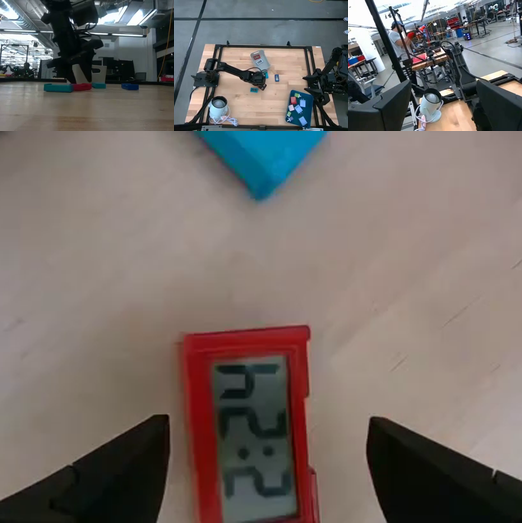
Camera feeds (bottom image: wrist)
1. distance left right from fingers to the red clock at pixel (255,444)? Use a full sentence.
The lateral offset of the red clock at pixel (255,444) from the gripper fingertips is 0.3 centimetres to the left.
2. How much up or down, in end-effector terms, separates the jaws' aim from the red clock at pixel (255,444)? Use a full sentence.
The TCP, moving up or down in the tool frame to center on the red clock at pixel (255,444), needs to go 0.6 centimetres down.
